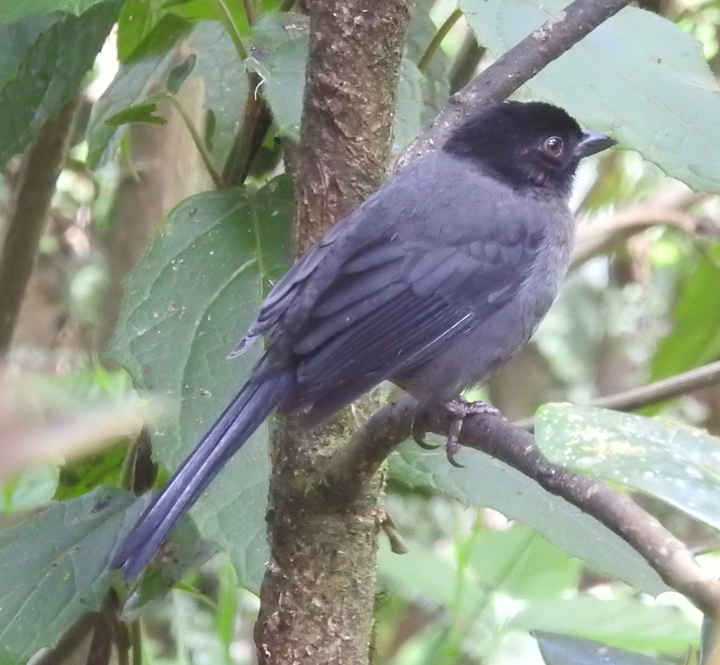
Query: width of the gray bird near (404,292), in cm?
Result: 5.7 cm, roughly.
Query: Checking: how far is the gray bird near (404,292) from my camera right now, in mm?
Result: Its depth is about 382 mm.
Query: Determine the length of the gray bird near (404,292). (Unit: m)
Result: Roughly 0.175 m.
